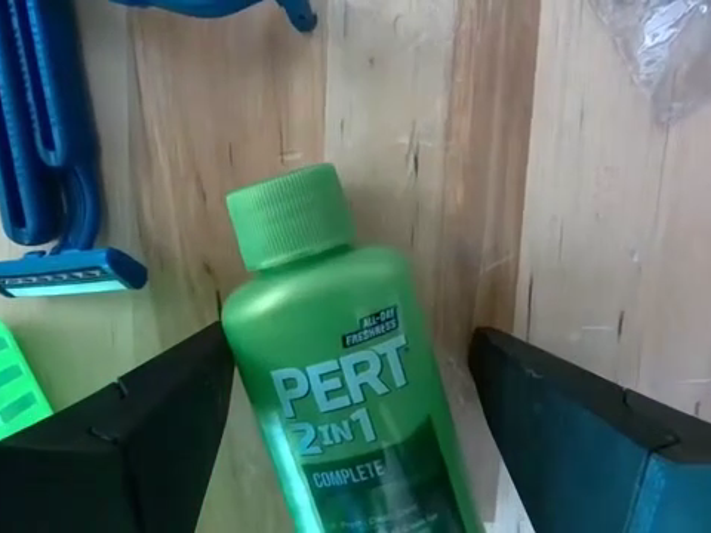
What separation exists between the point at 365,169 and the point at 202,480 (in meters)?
0.07

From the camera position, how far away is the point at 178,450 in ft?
0.23

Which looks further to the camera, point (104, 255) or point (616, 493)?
point (104, 255)

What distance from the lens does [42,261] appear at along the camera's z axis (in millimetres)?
93

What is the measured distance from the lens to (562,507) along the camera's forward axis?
0.258ft

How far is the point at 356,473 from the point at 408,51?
0.09 meters

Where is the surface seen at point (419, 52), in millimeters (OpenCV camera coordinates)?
(14, -46, 105)

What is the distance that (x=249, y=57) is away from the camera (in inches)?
4.11

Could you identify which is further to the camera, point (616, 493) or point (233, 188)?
point (233, 188)

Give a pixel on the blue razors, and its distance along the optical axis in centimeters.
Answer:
(28, 133), 9.7 centimeters

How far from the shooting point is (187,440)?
7.5cm

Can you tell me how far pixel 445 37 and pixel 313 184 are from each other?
0.154 ft

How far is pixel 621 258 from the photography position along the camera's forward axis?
11.2 cm

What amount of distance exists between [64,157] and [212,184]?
0.03 m

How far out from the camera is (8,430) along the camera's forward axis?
94 millimetres

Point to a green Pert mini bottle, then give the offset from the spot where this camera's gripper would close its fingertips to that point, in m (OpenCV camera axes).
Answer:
[347, 415], offset (-0.002, 0.006, -0.025)

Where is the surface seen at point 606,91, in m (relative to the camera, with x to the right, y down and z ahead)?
(0.054, -0.038, 0.108)

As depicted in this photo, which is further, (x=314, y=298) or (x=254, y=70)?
(x=254, y=70)

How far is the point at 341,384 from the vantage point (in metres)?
0.08
